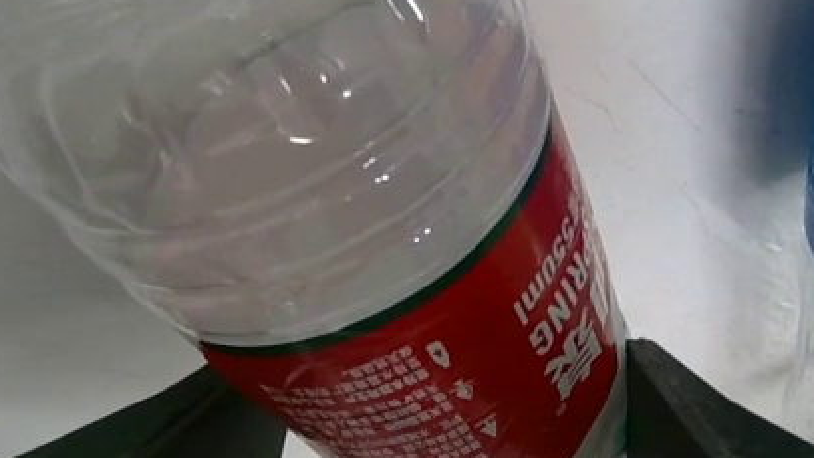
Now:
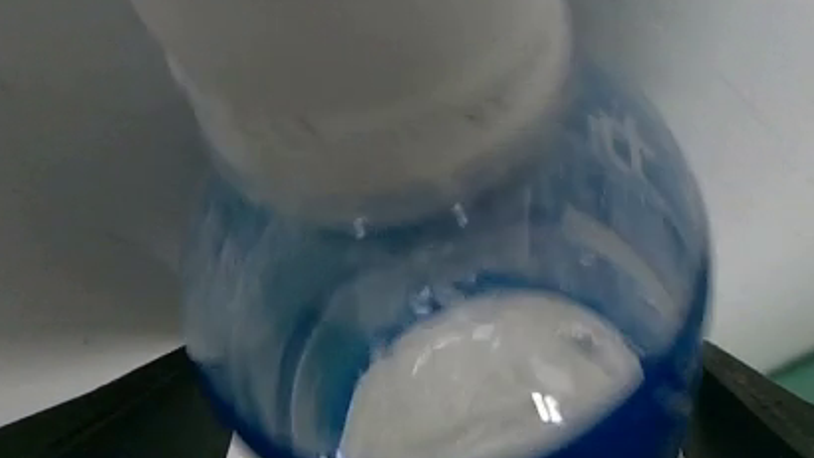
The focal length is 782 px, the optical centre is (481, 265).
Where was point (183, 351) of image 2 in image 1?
on the gripper
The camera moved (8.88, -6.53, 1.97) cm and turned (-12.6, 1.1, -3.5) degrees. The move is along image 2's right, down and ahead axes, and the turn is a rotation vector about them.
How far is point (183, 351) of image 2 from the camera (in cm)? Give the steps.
Match in image 1: it moves with the camera, so can't triangulate
Depth by eye ~ 13.1 cm
